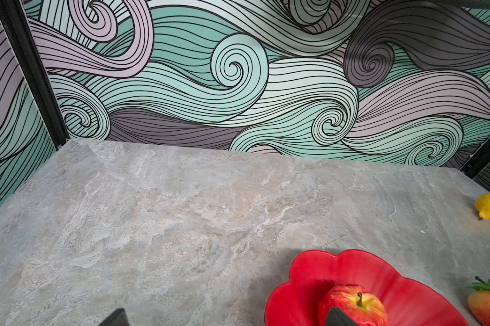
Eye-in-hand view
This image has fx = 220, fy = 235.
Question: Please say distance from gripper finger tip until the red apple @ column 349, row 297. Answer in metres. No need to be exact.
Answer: 0.22 metres.

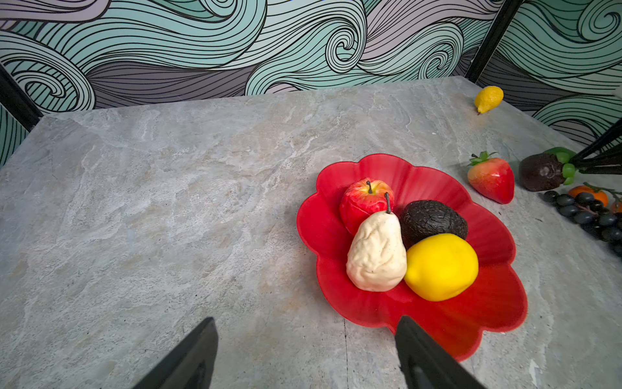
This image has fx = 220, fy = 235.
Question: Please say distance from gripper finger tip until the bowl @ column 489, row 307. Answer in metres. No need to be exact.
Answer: 0.23 metres.

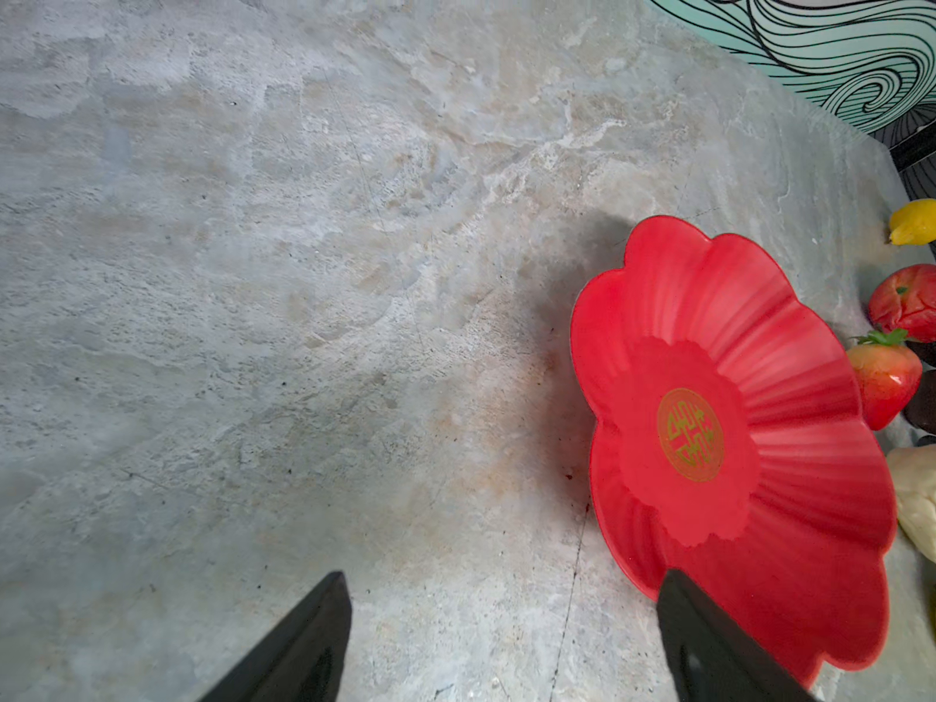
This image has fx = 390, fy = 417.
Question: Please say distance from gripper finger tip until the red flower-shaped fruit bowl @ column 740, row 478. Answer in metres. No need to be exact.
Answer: 0.25 metres.

